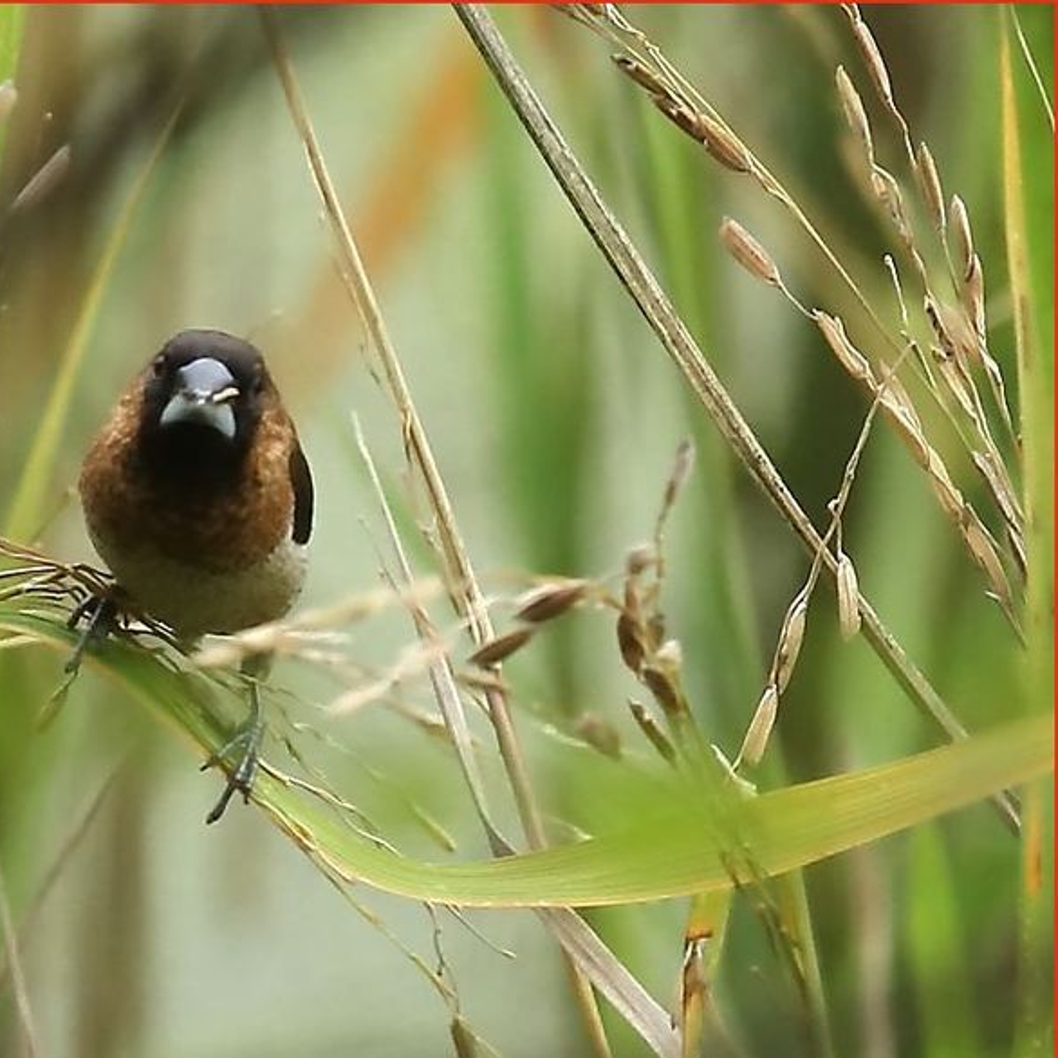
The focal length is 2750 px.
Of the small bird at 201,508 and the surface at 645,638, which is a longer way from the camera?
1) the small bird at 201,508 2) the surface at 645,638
1

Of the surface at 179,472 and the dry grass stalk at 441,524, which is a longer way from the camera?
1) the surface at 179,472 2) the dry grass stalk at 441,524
1

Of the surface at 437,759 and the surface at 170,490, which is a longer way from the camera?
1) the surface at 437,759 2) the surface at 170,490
2

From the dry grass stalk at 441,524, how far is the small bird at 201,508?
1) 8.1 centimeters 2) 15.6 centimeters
2

